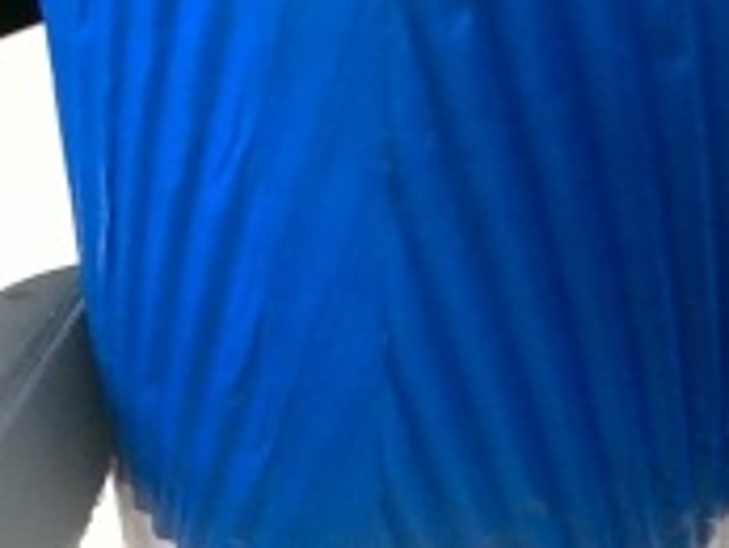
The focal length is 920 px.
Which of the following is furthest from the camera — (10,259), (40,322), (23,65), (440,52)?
(23,65)

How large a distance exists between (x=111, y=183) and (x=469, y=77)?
0.027 meters

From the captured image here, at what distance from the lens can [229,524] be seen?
0.069 metres

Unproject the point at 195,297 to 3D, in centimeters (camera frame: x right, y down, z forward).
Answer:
(-1.2, 0.2, 6.2)

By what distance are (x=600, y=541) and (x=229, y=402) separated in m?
0.030

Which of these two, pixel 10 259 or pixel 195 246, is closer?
pixel 195 246

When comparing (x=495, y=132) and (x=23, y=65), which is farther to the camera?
(x=23, y=65)

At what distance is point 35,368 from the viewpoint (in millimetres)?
73

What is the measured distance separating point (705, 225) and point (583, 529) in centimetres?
2.4

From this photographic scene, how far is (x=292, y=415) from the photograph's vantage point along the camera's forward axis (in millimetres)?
63

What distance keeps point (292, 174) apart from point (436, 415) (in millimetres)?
19

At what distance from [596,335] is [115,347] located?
3.7 cm

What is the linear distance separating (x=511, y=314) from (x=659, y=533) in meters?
0.026

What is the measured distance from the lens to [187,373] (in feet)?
0.217

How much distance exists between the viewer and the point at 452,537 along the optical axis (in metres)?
0.065

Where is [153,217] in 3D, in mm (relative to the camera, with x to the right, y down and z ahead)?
(-14, -4, 62)

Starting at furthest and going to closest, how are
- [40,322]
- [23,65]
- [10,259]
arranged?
[23,65]
[10,259]
[40,322]

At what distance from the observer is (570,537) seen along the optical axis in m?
0.068

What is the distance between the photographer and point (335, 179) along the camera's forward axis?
0.179ft

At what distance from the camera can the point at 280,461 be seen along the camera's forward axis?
65 millimetres

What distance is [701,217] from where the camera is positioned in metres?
0.061

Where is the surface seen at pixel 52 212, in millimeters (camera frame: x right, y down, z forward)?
(-176, -35, 512)

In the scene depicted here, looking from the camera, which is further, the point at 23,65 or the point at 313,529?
the point at 23,65
